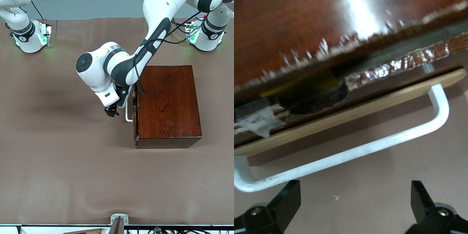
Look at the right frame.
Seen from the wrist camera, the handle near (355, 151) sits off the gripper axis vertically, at 0.04 m up.
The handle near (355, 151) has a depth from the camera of 0.14 m.
